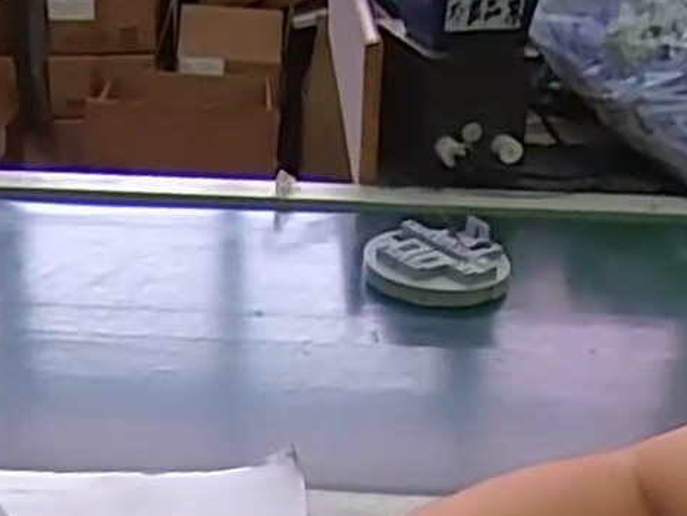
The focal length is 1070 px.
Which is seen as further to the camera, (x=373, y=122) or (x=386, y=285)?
(x=373, y=122)

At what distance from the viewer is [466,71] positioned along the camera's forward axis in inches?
38.17

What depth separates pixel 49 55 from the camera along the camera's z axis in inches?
102.66

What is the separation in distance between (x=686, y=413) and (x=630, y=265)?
16.9cm

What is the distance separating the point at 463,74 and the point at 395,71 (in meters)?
0.071

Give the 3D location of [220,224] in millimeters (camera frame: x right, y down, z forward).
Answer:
(-102, -28, 881)

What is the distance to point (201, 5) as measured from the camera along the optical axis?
271.3 centimetres

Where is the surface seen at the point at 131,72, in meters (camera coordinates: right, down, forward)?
(-0.534, -0.467, 2.637)

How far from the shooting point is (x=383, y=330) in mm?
740

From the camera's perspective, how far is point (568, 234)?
95.3 cm

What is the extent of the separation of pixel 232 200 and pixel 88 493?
418 millimetres

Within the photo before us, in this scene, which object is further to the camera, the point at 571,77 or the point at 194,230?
the point at 571,77

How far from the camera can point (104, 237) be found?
2.725 feet

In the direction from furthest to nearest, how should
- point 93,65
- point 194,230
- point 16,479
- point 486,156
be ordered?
point 93,65, point 486,156, point 194,230, point 16,479

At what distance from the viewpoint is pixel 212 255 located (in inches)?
32.49

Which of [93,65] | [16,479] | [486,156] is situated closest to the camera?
[16,479]

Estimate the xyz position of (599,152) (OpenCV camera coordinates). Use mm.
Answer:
(240, -101, 1048)

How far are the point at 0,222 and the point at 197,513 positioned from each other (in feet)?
1.344

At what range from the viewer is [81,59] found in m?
2.643

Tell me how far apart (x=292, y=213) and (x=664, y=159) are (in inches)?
13.11

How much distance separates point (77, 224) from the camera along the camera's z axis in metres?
0.851

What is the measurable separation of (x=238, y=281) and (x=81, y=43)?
6.772 ft

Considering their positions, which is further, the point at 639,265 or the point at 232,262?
the point at 639,265
